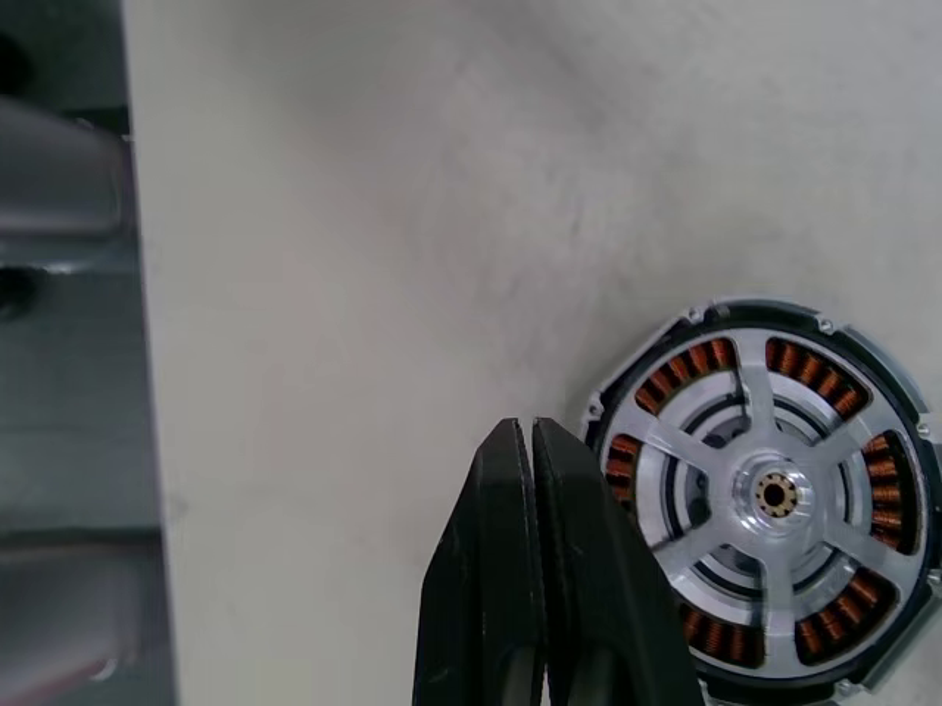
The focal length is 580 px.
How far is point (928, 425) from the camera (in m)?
0.125
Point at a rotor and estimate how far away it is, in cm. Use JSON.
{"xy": [771, 499], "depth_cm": 12.1}
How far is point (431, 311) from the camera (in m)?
0.161
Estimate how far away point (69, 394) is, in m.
0.807
